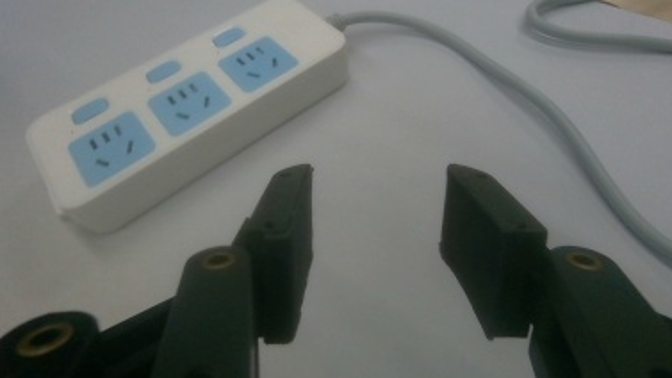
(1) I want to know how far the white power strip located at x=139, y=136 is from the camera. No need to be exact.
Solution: Approximately 19 cm.
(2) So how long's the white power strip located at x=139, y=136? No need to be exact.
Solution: Approximately 16 cm.
